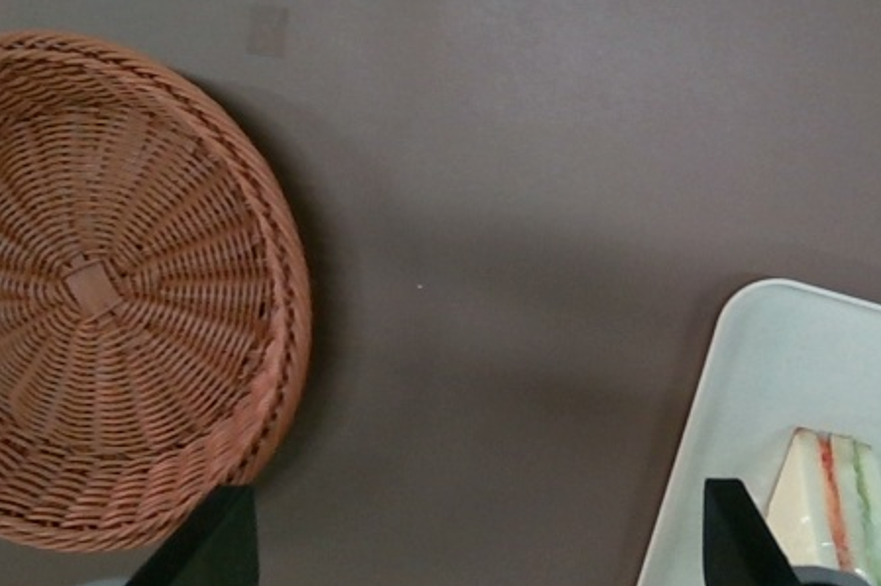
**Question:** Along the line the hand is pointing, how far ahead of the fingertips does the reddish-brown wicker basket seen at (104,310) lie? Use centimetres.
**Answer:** About 29.3 centimetres, forward only.

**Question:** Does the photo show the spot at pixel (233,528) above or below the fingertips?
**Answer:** The spot at pixel (233,528) appears below the fingertips in the photo.

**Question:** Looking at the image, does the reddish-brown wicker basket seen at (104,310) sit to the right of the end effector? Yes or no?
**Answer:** No.

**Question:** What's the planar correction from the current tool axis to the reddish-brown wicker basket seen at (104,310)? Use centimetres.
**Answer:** You'd move 24.5 centimetres left and 5.4 centimetres down.

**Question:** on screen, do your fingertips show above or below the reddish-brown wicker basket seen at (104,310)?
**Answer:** The fingertips appear below the reddish-brown wicker basket seen at (104,310) in the photo.

